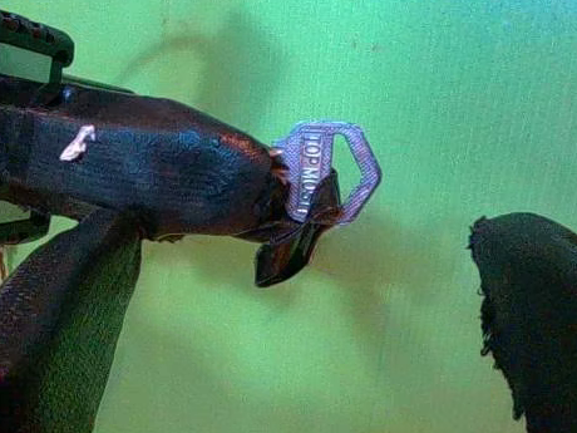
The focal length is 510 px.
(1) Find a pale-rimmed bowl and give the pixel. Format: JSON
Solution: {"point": null}
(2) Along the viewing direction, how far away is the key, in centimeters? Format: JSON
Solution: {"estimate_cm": 10.3}
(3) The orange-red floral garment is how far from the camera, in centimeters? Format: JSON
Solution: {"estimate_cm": null}
